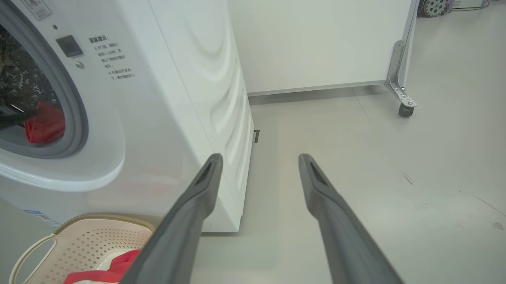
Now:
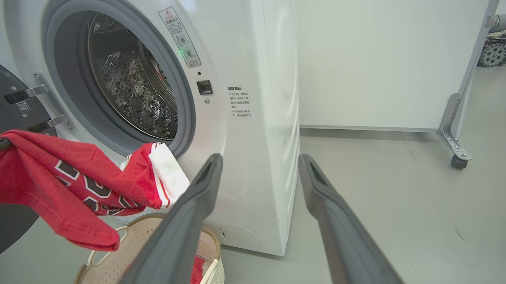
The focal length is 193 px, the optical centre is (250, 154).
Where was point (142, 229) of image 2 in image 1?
[74, 234]
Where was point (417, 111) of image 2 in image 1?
[364, 64]
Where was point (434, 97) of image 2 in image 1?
[379, 46]
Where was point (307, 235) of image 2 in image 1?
[263, 206]
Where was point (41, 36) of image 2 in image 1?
out of view
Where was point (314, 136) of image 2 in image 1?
[267, 103]
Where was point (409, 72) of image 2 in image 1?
[352, 20]
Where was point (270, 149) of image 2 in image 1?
[179, 118]
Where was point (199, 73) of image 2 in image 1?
[55, 27]
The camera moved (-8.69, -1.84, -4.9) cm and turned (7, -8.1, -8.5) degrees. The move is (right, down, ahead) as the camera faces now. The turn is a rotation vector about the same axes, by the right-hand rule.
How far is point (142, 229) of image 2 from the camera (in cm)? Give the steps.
Match in image 1: (74, 234)
Lens distortion: too large to triangulate
Depth ≈ 54.3 cm
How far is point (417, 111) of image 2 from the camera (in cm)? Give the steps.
Match in image 1: (364, 64)
Lens distortion: too large to triangulate
Depth ≈ 78.4 cm
